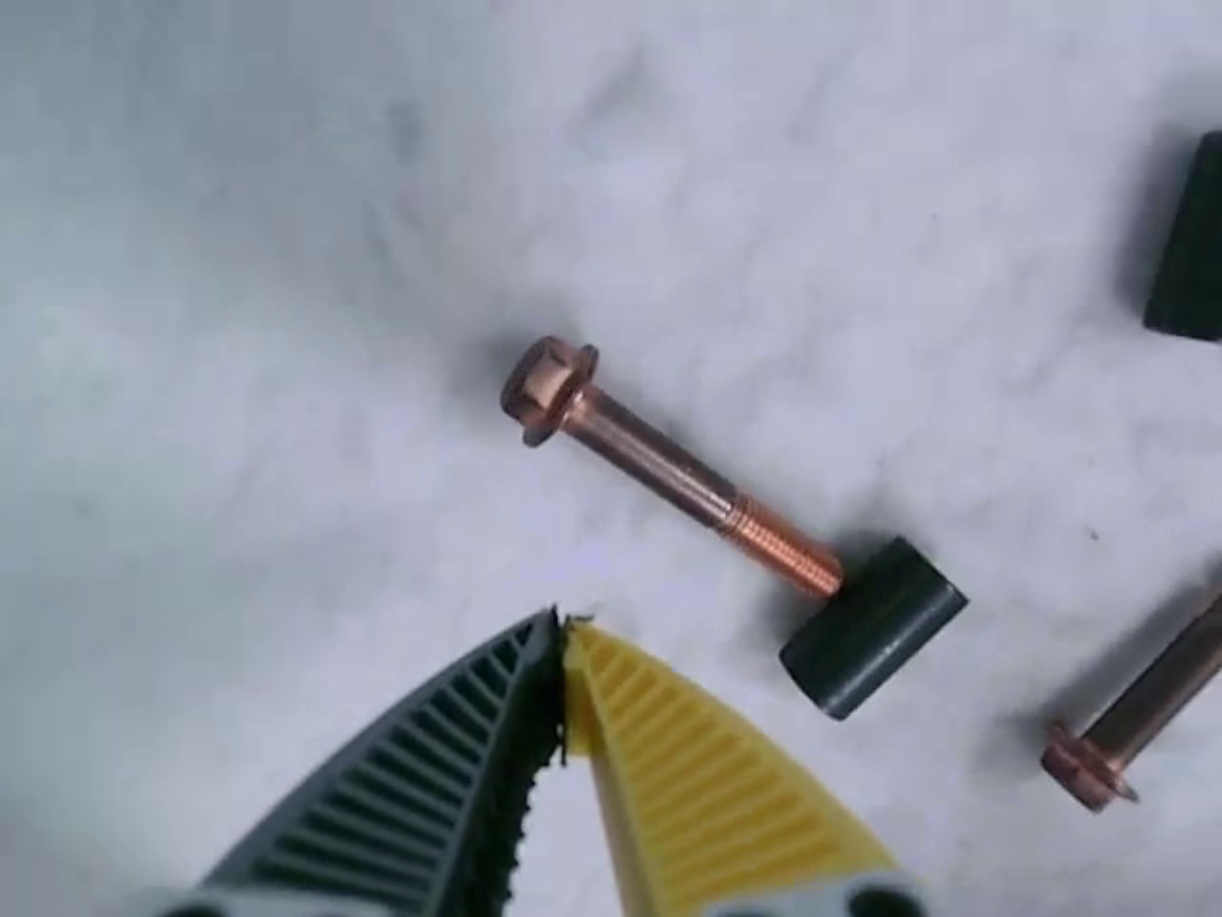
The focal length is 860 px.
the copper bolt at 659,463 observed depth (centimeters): 16
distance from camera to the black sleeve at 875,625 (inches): 6
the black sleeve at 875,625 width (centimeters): 2
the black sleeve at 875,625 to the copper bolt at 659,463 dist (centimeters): 5
